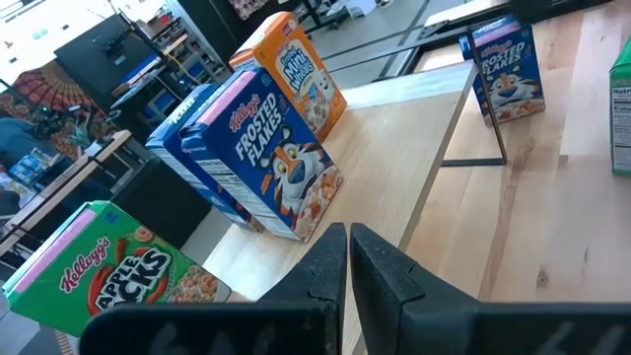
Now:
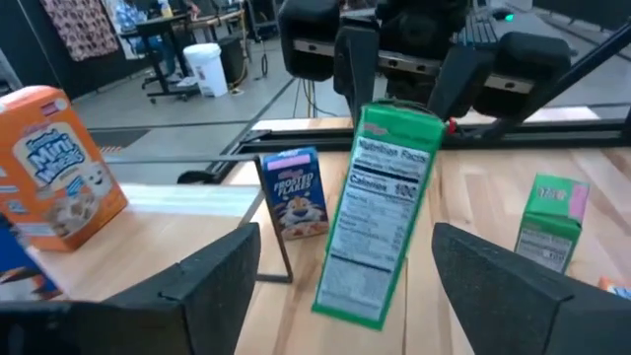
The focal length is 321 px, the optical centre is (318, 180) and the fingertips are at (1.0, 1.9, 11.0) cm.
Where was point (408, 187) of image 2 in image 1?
out of view
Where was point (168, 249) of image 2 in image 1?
[391, 137]
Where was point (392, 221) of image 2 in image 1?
out of view
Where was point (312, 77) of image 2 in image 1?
out of view
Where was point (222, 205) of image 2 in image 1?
[437, 86]
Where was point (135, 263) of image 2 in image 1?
[367, 151]
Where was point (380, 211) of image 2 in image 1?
out of view
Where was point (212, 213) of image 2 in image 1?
[428, 95]
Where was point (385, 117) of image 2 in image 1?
out of view
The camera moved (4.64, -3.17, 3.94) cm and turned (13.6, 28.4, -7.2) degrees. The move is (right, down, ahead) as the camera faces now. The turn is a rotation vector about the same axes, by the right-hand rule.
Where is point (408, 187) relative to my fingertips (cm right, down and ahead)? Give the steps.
In image 1: out of view, so can't triangulate
Estimated depth ≈ 15.4 cm
Right of the camera = (x - centre x) · depth / focal length = (408 - 318) · 15.4 / 321 = 4.3 cm
Down from the camera = (y - centre y) · depth / focal length = (187 - 180) · 15.4 / 321 = 0.3 cm
From the fingertips = (right, down, depth) - fingertips = (4.3, 0.3, 15.4) - (1.0, 1.9, 11.0) = (3.3, -1.6, 4.4) cm
Between the fingers? no
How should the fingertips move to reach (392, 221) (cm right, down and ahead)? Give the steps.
In image 1: out of view, so can't triangulate
Estimated depth ≈ 15.9 cm
Right of the camera = (x - centre x) · depth / focal length = (392 - 318) · 15.9 / 321 = 3.7 cm
Down from the camera = (y - centre y) · depth / focal length = (221 - 180) · 15.9 / 321 = 2.0 cm
From the fingertips = (right, down, depth) - fingertips = (3.7, 2.0, 15.9) - (1.0, 1.9, 11.0) = (2.7, 0.1, 4.9) cm
Between the fingers? no
